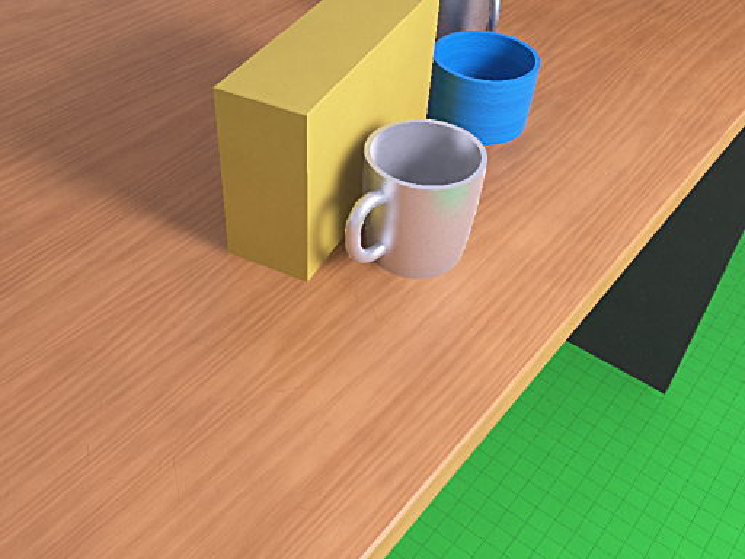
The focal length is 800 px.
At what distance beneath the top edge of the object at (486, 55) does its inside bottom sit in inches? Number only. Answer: 2.1
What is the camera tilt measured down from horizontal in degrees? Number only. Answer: 43
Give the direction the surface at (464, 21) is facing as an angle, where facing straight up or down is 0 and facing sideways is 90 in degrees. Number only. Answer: 90
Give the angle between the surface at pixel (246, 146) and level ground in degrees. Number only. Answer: 90
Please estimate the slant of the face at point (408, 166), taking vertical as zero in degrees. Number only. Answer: 4
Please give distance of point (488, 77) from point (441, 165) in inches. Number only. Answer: 7.8
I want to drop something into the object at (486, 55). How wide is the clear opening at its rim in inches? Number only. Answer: 3.3
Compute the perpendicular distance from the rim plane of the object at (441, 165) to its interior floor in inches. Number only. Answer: 3.0
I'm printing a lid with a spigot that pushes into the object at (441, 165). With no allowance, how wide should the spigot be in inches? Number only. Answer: 2.9
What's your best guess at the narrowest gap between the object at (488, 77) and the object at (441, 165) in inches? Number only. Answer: 4.1
